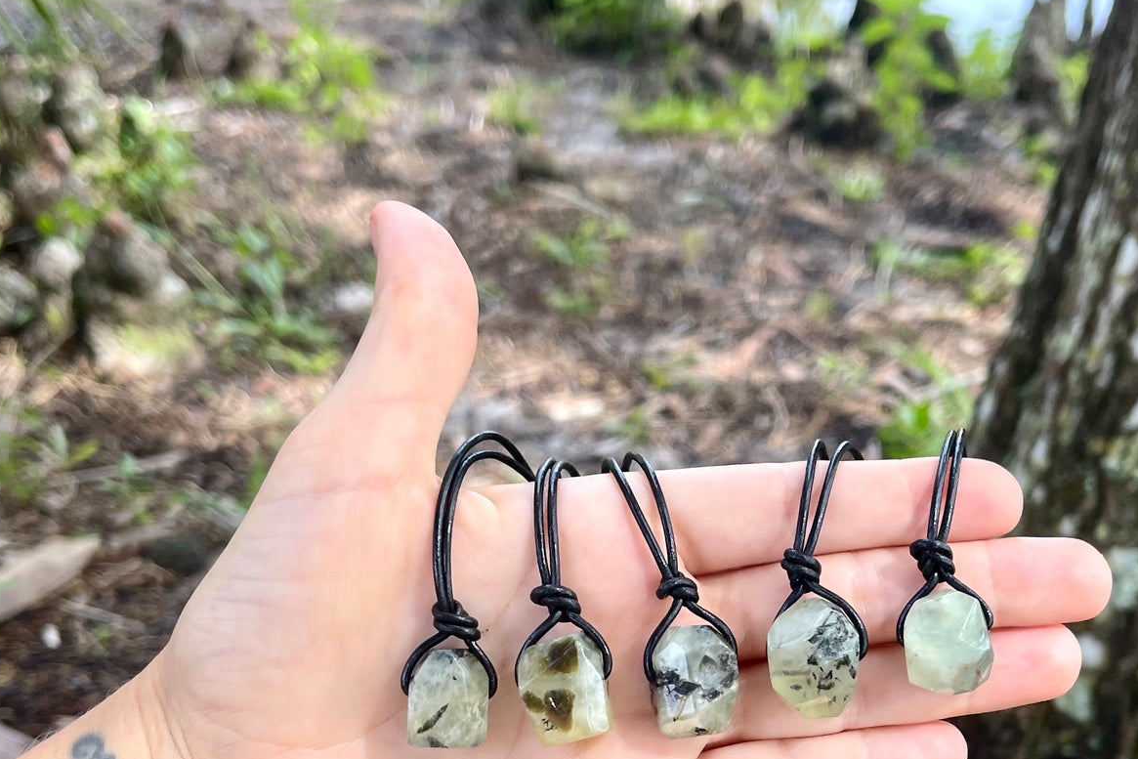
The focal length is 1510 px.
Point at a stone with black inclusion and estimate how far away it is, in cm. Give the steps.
Pixel: (565, 688)
Endpoints: (548, 637), (580, 740)
Apparent size = √((580 − 548)² + (740 − 637)²) = 108 px
Physical size ≈ 2.0 cm
Distance from the camera = focal length × physical size ÷ apparent size = 1510 × 2.0 ÷ 108 = 28.0 cm
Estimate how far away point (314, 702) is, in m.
0.276
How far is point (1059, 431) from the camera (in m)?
0.339
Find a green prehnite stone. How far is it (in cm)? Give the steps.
Pixel: (814, 657)
Endpoints: (807, 596), (821, 716)
Apparent size = √((821 − 807)² + (716 − 596)²) = 121 px
Physical size ≈ 2.2 cm
Distance from the camera = focal length × physical size ÷ apparent size = 1510 × 2.2 ÷ 121 = 27.5 cm
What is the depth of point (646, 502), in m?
0.296
